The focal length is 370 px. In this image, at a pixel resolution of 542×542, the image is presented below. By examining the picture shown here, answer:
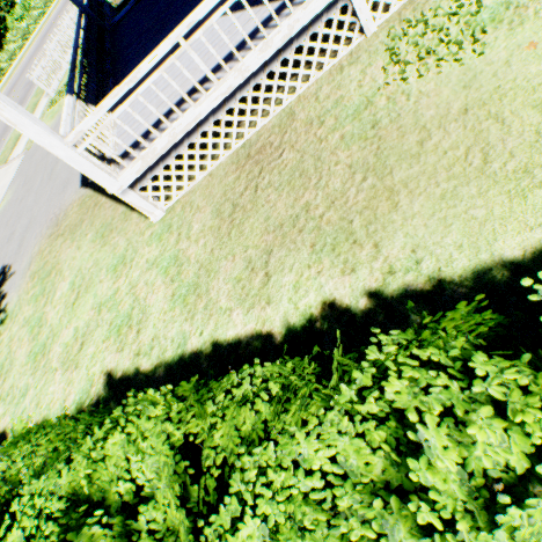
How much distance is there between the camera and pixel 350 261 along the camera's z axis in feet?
14.2

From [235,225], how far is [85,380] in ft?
11.7

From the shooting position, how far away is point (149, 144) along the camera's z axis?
22.1 ft

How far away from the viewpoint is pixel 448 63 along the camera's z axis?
4.74 meters

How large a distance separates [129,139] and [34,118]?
2.02m

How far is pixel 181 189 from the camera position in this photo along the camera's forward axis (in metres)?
7.30

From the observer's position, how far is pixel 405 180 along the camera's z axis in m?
4.35

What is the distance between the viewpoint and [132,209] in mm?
8114

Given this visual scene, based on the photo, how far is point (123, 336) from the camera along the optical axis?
6256mm

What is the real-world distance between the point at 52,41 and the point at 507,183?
921 inches

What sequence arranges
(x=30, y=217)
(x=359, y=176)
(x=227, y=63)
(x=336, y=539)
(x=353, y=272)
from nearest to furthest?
(x=336, y=539)
(x=353, y=272)
(x=359, y=176)
(x=227, y=63)
(x=30, y=217)

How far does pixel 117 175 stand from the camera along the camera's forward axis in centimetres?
651

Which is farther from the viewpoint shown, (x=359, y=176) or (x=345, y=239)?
(x=359, y=176)

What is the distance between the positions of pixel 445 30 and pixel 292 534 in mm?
6173

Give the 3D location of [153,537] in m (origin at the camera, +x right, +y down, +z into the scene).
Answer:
(-0.72, 1.64, 2.40)

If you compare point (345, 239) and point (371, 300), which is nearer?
point (371, 300)

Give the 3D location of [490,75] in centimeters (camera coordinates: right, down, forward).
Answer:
(267, -238, 428)

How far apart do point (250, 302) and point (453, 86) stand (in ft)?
12.5

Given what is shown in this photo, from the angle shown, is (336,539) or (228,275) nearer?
(336,539)

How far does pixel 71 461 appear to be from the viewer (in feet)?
10.4

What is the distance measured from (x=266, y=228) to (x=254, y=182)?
1089 millimetres

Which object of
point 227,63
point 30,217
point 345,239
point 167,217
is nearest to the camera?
point 345,239

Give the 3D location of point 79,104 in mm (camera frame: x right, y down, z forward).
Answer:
(-3757, -3294, 7365)
